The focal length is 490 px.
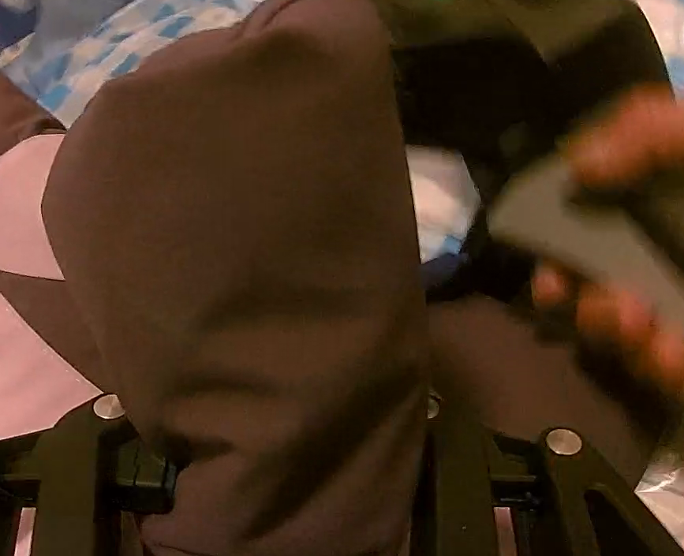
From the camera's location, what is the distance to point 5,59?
760mm

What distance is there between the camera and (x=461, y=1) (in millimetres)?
120

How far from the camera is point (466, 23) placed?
11.8cm

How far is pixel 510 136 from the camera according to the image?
0.397 ft

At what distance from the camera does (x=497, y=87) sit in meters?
0.12

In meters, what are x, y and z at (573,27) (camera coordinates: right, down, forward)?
(0.063, -0.060, 0.104)

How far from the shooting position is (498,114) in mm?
122

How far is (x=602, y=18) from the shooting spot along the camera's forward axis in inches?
3.88

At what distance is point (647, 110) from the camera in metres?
0.09

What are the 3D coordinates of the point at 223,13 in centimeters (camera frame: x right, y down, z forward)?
(-19.2, -44.7, 72.1)

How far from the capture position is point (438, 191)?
217 mm
